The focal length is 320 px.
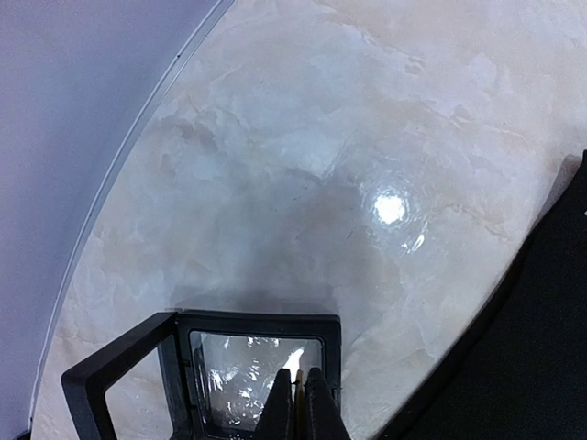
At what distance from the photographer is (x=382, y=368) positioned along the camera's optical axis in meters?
0.123

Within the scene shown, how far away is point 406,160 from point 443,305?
0.196 ft

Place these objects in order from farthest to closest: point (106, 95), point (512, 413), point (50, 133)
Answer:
point (106, 95) → point (50, 133) → point (512, 413)

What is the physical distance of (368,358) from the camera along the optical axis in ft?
0.406

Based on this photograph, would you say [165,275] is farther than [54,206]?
No

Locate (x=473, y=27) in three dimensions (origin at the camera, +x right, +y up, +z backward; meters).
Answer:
(0.081, 0.087, -0.113)

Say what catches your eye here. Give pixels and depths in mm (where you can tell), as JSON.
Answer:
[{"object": "black-framed clear case", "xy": [252, 362]}, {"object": "marble table", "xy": [348, 137], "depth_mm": 124}]

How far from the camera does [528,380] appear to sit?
110mm

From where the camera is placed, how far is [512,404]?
111 millimetres

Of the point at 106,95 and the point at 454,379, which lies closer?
the point at 454,379

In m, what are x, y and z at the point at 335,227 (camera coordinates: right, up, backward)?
(0.016, -0.003, -0.126)

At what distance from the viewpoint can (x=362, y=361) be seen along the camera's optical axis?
0.407 ft

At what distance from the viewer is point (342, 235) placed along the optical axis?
0.411 ft

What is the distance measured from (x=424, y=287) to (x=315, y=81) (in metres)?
0.095

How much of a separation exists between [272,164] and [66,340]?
0.165 meters

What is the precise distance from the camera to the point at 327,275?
0.126m

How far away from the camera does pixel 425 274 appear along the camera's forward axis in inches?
4.70

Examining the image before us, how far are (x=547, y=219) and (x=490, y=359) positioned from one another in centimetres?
6.4
